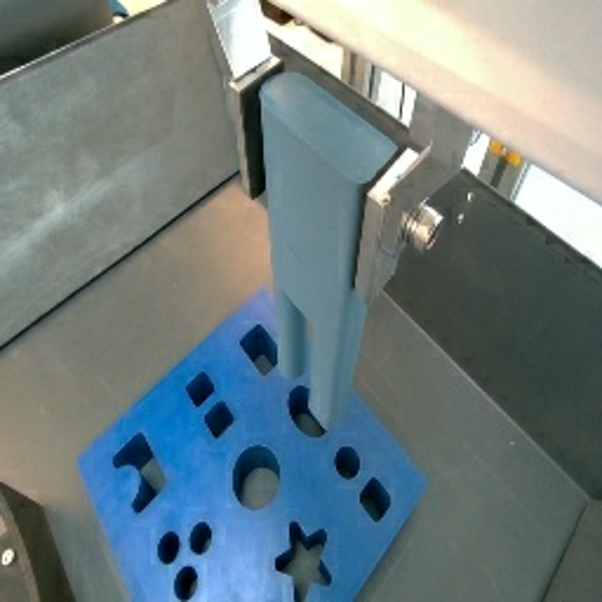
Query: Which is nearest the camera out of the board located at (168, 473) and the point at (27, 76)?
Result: the board located at (168, 473)
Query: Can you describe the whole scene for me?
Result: A blue-grey piece with two prongs is held between metal jaws above a blue board with holes of several shapes, including a star and circles. The board lies on a grey surface with grey panels standing around it. Bright areas show in the background beyond the panels.
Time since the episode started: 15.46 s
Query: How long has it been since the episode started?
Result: It has been 15.46 s since the episode started.
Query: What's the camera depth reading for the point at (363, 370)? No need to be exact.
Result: around 43 centimeters
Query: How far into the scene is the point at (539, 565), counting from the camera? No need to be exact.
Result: around 34 centimeters
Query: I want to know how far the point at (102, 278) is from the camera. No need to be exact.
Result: around 49 centimeters
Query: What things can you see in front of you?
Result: I can see a blue board with shaped holes, a blue-grey two-pronged piece held between metal jaws, and grey panels around them.
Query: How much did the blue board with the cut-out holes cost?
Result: I can't tell what the blue board cost from the photo.
